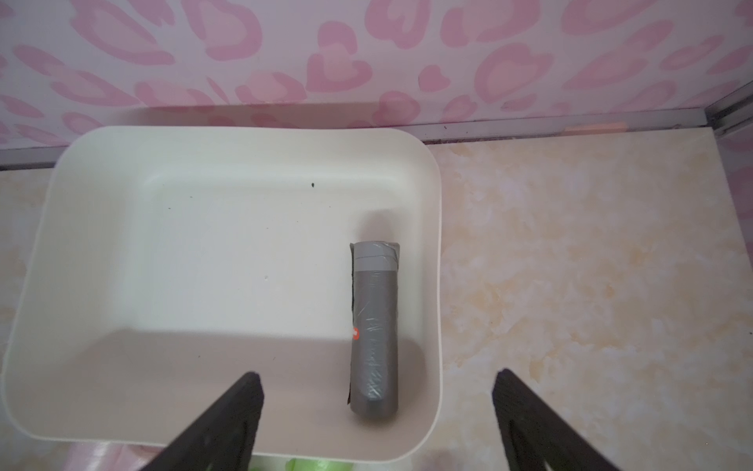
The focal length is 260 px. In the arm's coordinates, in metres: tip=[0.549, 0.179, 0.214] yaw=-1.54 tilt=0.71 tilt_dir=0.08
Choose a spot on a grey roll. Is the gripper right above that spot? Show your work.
Grey roll: at (374, 326)
Where the gripper would land: (381, 339)
Error right in the picture ~ -0.007 m
Error up in the picture ~ 0.010 m
Picture right, in the arm's axes = (cos(yaw), sin(yaw)) = (cos(-1.54), sin(-1.54)) = (0.031, -1.000)
Picture up, in the arm's axes = (-sin(yaw), cos(yaw)) = (1.000, 0.031)
Move = error right * picture right + error up * picture up = -0.007 * (0.031, -1.000) + 0.010 * (1.000, 0.031) = (0.010, 0.007) m
Target = tip + move = (0.549, 0.179) + (0.010, 0.007) = (0.559, 0.186) m
Length of the move = sqrt(0.010**2 + 0.007**2) = 0.012 m
Lined up (within 0.02 m)? 0.012 < 0.02, so yes
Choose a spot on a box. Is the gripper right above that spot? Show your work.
Box: at (102, 171)
Where the gripper would land: (381, 339)
Error right in the picture ~ -0.280 m
Error up in the picture ~ 0.148 m
Picture right, in the arm's axes = (cos(yaw), sin(yaw)) = (cos(-1.54), sin(-1.54)) = (0.031, -1.000)
Picture up, in the arm's axes = (-sin(yaw), cos(yaw)) = (1.000, 0.031)
Move = error right * picture right + error up * picture up = -0.280 * (0.031, -1.000) + 0.148 * (1.000, 0.031) = (0.139, 0.285) m
Target = tip + move = (0.549, 0.179) + (0.139, 0.285) = (0.688, 0.464) m
Length of the move = sqrt(0.139**2 + 0.285**2) = 0.317 m
Lined up (within 0.02 m)? 0.317 >= 0.02, so no
